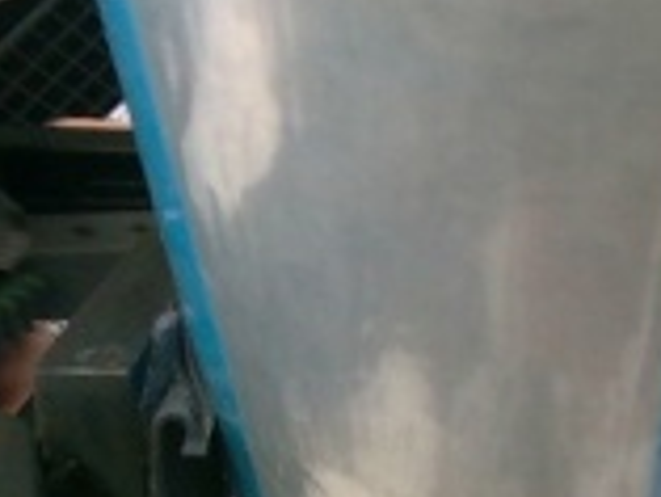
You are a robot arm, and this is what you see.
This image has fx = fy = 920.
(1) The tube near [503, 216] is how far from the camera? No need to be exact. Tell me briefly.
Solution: About 49 millimeters from the camera.
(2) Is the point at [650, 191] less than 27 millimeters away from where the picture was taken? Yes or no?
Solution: No.
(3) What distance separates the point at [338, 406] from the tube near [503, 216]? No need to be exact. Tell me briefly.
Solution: The distance is about 20 millimeters.
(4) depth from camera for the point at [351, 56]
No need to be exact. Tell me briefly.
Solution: It's 46 millimeters away.
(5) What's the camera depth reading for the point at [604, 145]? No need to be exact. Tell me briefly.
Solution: 45 millimeters from the camera.
